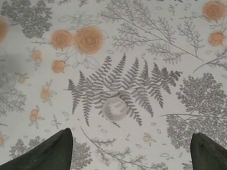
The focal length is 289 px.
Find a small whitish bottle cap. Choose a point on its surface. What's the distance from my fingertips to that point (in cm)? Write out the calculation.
Where the fingertips would meet: at (131, 138), depth ~ 14.9 cm
Small whitish bottle cap: at (116, 108), depth ~ 39.4 cm
Ahead = object depth - fingertip depth = 39.4 - 14.9 = 24.5 cm
Right of the fingertips ~ -2.3 cm
Down from the fingertips ~ -1.0 cm
Distance = sqrt(ahead**2 + right**2 + down**2) = sqrt(24.5**2 + (-2.3)**2 + (-1.0)**2) = 24.6 cm
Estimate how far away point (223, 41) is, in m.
0.382
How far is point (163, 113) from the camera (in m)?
0.385
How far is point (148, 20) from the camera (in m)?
0.398
